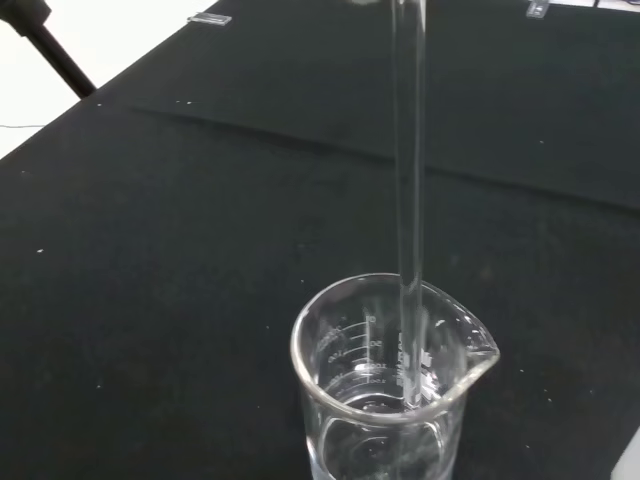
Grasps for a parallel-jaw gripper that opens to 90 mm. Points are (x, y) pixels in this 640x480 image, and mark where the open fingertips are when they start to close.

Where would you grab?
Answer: [[280, 375], [509, 392]]

